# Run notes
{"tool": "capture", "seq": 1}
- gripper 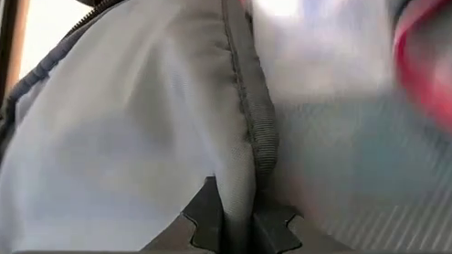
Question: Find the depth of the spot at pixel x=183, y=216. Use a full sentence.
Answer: In this image, the depth of the spot at pixel x=183, y=216 is roughly 71 millimeters.

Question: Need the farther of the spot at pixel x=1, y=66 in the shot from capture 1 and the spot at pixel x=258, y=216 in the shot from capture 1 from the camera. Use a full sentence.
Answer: Of the spot at pixel x=1, y=66 in the shot from capture 1 and the spot at pixel x=258, y=216 in the shot from capture 1, the one sitting further away is the spot at pixel x=1, y=66 in the shot from capture 1.

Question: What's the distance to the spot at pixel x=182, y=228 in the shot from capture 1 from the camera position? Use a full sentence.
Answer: Seen from the camera, the spot at pixel x=182, y=228 in the shot from capture 1 lies at a depth of 65 millimeters.

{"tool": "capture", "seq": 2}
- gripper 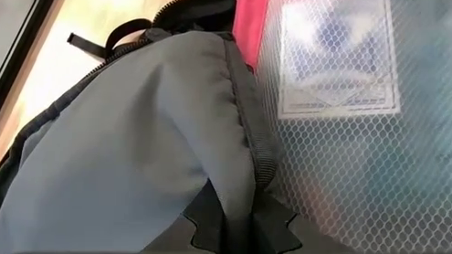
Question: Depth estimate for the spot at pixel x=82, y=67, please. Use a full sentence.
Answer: The distance from the camera to the spot at pixel x=82, y=67 is 428 millimeters.

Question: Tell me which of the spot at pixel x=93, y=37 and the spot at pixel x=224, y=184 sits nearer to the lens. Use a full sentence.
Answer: Of the spot at pixel x=93, y=37 and the spot at pixel x=224, y=184, the camera is closer to the spot at pixel x=224, y=184.

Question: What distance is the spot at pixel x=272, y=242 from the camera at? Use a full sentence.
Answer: From the viewpoint of this photo, the spot at pixel x=272, y=242 is 63 millimeters away.

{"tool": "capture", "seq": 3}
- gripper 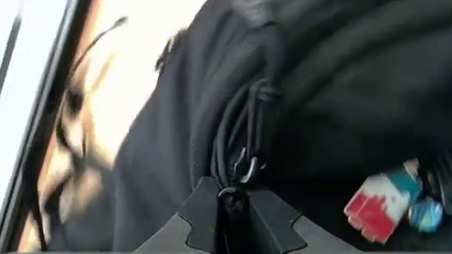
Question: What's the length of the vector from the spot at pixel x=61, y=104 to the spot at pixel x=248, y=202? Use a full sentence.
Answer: The actual distance between the spot at pixel x=61, y=104 and the spot at pixel x=248, y=202 is close to 312 millimeters.

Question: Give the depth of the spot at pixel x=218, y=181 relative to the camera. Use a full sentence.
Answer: The range from the camera to the spot at pixel x=218, y=181 is 103 millimeters.

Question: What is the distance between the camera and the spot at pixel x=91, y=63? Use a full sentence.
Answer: The z-distance from the camera to the spot at pixel x=91, y=63 is 319 millimeters.

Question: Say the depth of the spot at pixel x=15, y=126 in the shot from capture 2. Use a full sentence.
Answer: Seen from the camera, the spot at pixel x=15, y=126 in the shot from capture 2 lies at a depth of 425 millimeters.

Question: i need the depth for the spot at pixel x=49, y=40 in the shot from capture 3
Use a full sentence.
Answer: In camera coordinates, the spot at pixel x=49, y=40 in the shot from capture 3 has a depth of 325 millimeters.

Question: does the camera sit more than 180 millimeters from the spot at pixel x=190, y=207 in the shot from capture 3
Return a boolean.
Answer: false

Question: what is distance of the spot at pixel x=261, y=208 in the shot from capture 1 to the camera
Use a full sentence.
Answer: The distance from the camera to the spot at pixel x=261, y=208 in the shot from capture 1 is 78 millimeters.

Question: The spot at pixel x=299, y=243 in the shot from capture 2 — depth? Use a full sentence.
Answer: In camera coordinates, the spot at pixel x=299, y=243 in the shot from capture 2 has a depth of 61 millimeters.

